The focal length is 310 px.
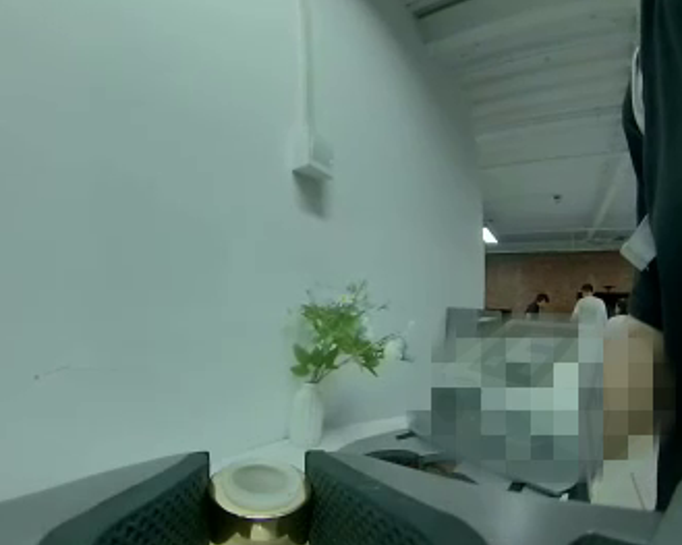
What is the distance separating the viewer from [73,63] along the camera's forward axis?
297mm

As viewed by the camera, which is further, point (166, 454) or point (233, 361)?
point (233, 361)

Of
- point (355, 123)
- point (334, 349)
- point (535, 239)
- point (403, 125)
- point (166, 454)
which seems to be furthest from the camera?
point (535, 239)

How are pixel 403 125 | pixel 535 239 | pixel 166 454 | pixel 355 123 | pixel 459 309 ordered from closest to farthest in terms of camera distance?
pixel 166 454 → pixel 355 123 → pixel 403 125 → pixel 459 309 → pixel 535 239

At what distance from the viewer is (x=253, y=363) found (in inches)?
21.41

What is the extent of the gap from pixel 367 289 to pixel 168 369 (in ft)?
1.963

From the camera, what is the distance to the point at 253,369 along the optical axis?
1.781 ft

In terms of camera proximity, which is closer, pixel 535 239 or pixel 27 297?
pixel 27 297

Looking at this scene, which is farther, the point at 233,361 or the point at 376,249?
the point at 376,249

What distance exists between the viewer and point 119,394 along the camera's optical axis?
335 mm

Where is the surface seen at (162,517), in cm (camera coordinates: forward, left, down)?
(6.0, 4.4, 6.7)

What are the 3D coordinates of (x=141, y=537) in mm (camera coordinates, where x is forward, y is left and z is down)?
(51, 45, 66)

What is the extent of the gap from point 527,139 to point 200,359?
356.2 cm

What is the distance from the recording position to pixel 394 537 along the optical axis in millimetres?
62

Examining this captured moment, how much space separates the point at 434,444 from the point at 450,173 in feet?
5.696

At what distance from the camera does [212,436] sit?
1.497 ft

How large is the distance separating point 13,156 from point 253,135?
41.6cm

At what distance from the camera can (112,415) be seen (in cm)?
32.3

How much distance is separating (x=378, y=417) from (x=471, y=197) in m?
1.693

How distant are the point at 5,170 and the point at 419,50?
1921mm

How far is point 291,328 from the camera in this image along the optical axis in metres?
0.630

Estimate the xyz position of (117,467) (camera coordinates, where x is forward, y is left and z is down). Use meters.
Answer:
(0.315, 0.303, 0.279)

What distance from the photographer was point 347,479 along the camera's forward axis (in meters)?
0.083
